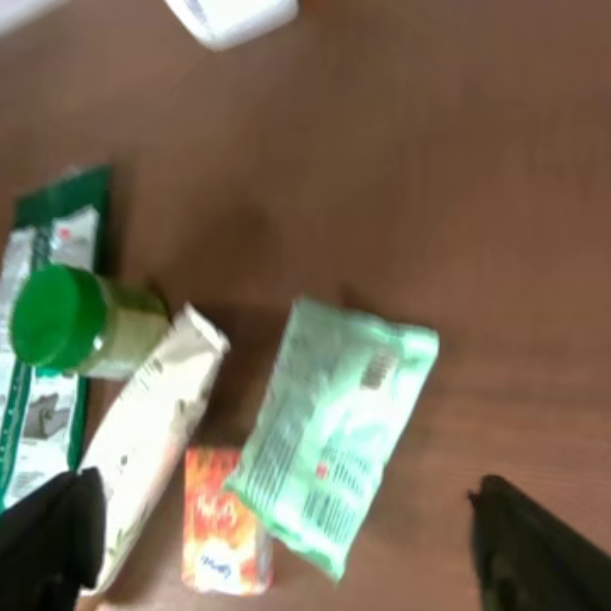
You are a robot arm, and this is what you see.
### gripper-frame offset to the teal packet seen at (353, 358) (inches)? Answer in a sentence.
The hand-frame displacement from the fingertips to the teal packet seen at (353, 358) is 1.6 in to the right, 2.9 in down and 7.0 in forward.

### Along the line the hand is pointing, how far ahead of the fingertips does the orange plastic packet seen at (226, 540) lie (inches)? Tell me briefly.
Close to 5.9 in.

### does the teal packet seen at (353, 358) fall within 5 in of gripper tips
nope

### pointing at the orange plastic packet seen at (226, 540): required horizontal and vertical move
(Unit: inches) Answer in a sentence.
That's 1.0 in to the left and 6.9 in down.

